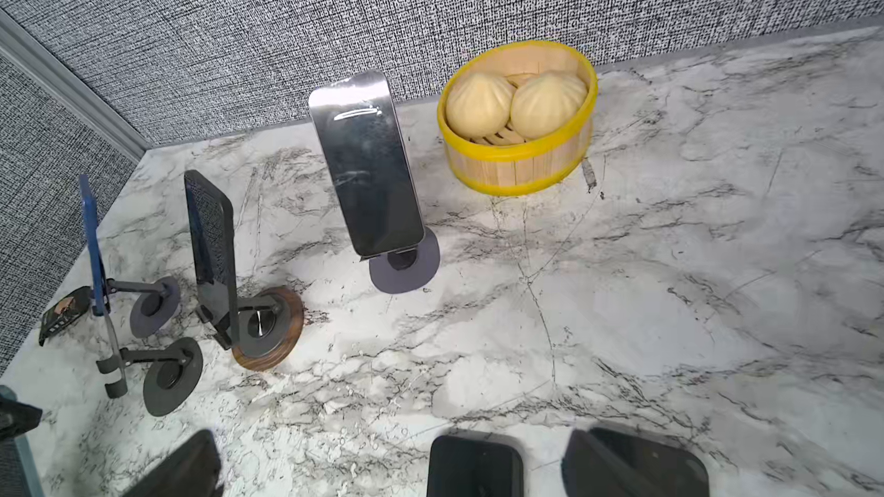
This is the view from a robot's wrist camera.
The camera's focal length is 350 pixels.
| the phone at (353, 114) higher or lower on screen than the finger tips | Higher |
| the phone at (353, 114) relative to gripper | Left 0.04 m, then up 0.05 m, then forward 0.26 m |
